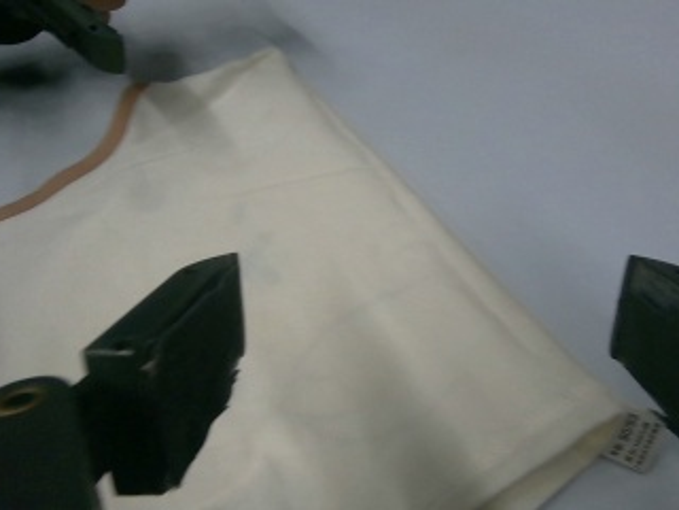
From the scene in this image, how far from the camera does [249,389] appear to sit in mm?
167

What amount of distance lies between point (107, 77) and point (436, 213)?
0.27 metres

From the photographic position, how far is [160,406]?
65mm

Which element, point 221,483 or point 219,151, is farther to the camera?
point 219,151

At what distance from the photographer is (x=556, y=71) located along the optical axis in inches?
9.51

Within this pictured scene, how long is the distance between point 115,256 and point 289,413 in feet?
0.40

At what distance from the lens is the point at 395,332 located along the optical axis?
16.7 centimetres

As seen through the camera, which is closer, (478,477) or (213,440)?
(478,477)

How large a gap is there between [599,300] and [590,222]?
3.7cm

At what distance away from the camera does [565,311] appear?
15.8 centimetres

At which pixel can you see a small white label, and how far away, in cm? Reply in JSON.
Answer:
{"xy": [635, 447], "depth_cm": 12.8}

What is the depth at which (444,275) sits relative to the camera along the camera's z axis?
178 mm

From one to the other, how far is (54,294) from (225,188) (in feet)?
0.29

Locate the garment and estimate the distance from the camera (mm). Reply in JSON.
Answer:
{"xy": [355, 317], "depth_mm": 175}

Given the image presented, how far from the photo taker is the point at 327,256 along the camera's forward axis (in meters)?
0.20

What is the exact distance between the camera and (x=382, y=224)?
0.658ft

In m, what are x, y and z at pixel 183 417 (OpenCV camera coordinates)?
(-0.023, 0.024, 0.071)

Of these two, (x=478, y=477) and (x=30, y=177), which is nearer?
(x=478, y=477)

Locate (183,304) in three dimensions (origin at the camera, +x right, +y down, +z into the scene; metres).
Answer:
(-0.025, 0.008, 0.076)
